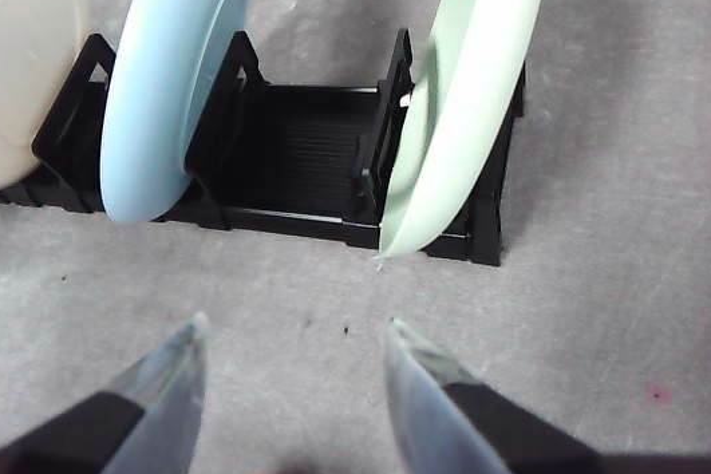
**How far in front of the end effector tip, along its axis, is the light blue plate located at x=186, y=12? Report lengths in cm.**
18 cm

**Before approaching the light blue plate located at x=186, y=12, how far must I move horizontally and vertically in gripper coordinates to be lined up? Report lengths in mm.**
50 mm left, 60 mm up

